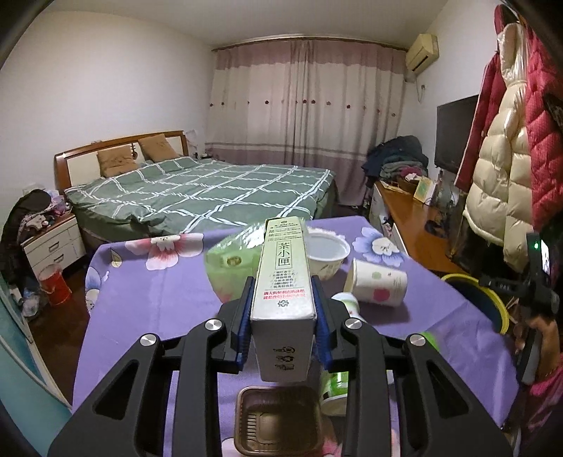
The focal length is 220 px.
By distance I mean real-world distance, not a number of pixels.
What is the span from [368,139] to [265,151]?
60.60 inches

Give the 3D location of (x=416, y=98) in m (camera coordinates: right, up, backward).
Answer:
(1.924, 1.858, -2.124)

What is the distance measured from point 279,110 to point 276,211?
246.2 centimetres

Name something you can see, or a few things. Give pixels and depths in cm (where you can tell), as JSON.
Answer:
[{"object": "tall tea carton", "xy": [283, 278], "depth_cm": 11.1}, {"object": "purple flowered tablecloth", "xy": [148, 292], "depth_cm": 29.2}, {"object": "pink sleeve cuff", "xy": [549, 390]}]

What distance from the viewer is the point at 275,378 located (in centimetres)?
10.9

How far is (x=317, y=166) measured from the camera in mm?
2995

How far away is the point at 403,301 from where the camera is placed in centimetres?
29.6

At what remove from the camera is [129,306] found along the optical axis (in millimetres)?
257

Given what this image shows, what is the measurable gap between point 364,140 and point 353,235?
2741mm

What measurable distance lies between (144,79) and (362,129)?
301.0 cm

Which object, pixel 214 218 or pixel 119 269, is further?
pixel 214 218

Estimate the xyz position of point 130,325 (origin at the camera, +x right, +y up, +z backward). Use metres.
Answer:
(-0.206, -0.130, -0.226)

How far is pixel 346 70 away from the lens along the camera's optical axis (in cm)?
233.1

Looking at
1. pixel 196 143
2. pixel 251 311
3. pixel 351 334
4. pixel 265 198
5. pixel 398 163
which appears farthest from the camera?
pixel 196 143

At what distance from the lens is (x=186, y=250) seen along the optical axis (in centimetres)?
40.2

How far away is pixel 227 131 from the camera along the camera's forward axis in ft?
10.45

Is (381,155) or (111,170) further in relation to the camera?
(381,155)

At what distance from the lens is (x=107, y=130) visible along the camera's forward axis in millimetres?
1600
